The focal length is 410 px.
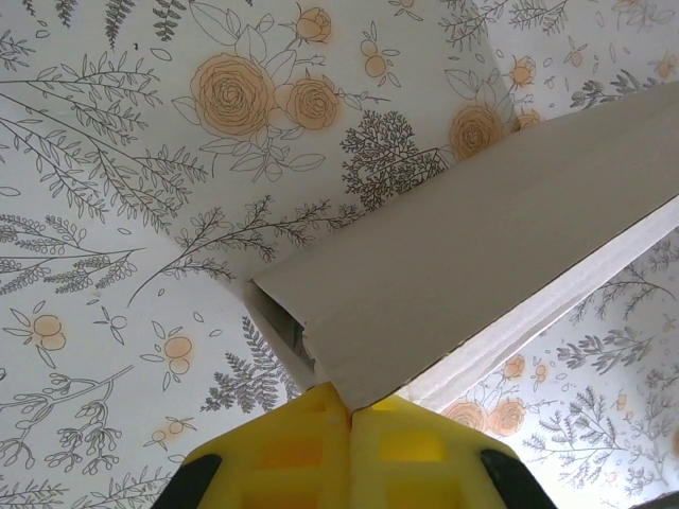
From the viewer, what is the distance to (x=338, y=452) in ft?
0.210

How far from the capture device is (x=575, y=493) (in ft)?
1.098

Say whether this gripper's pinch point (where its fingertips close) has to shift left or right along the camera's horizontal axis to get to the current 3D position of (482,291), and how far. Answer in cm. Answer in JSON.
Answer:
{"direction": "right", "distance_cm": 3.4}

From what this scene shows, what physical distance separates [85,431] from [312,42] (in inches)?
8.88

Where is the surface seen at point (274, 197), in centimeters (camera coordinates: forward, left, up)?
(21.8, 3.6, 3.0)

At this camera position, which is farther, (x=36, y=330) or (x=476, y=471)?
(x=36, y=330)

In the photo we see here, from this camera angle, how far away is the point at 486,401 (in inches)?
11.34

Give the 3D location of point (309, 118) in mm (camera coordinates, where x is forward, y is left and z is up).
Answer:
(219, 18, 73)

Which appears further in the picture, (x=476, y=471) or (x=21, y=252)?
(x=21, y=252)

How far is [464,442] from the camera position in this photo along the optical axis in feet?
0.214

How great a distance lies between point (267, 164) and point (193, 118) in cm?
4.2

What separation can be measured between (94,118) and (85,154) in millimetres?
17

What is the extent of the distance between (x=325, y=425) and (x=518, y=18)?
0.281 meters

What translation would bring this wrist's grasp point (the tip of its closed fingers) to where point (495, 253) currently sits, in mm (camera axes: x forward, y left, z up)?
(22, -41, 35)

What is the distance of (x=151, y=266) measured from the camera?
201 mm

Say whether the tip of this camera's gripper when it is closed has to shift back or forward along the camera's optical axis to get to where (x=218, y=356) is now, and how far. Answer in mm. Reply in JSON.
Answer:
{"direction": "forward", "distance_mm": 124}

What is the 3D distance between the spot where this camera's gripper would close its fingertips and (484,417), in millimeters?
232

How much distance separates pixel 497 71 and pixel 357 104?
0.099 meters

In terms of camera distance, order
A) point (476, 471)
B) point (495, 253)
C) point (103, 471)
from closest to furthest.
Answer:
point (476, 471) → point (495, 253) → point (103, 471)

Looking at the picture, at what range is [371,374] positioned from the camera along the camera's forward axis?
8.9 cm

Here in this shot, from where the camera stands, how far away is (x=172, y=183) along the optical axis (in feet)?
0.654

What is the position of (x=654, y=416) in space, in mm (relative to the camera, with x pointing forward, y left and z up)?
(359, -273, -141)

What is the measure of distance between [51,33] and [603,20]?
33.0cm

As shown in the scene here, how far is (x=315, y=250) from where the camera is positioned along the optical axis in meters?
0.212

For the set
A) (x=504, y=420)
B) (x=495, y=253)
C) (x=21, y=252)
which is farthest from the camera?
(x=504, y=420)

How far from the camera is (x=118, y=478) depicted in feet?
0.680

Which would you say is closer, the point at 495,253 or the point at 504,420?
the point at 495,253
